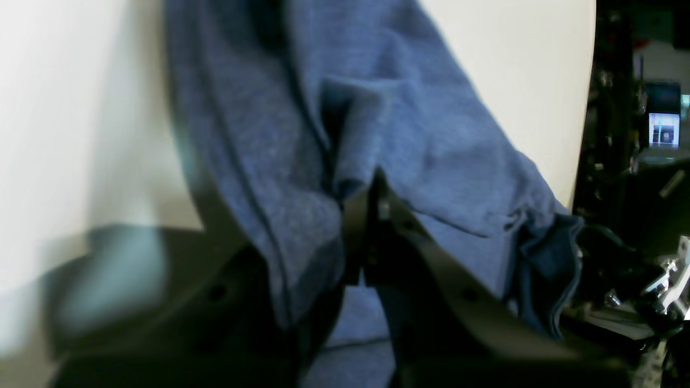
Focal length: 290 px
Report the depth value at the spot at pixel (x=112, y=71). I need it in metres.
0.083 metres
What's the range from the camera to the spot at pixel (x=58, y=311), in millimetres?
79 millimetres
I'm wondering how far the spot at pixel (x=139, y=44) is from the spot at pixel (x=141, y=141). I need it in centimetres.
2.9 centimetres
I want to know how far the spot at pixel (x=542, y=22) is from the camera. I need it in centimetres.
34.5 centimetres
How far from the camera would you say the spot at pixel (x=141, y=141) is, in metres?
0.090 metres
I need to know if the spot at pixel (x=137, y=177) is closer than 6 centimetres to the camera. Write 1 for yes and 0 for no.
0
